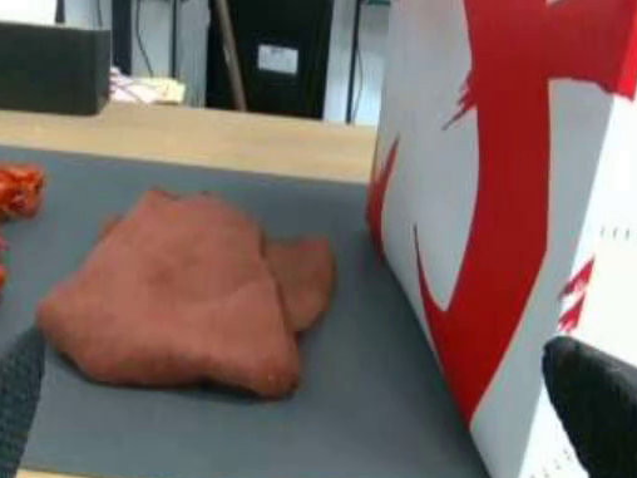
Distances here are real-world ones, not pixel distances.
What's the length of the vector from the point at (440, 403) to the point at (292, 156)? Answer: Roughly 0.412 m.
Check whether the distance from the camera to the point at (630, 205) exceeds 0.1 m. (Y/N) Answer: Y.
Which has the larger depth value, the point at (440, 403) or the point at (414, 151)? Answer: The point at (414, 151).
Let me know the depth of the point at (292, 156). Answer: Roughly 0.707 m.
